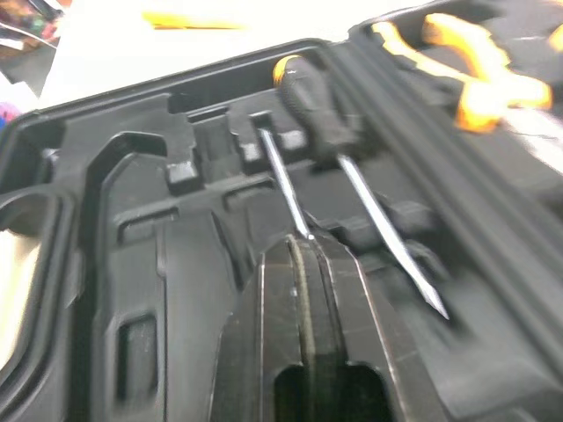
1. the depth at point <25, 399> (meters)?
0.102
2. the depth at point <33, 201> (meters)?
0.155
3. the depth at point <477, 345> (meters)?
0.094
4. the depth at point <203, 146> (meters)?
0.187
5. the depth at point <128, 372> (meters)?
0.116
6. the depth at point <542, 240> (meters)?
0.103
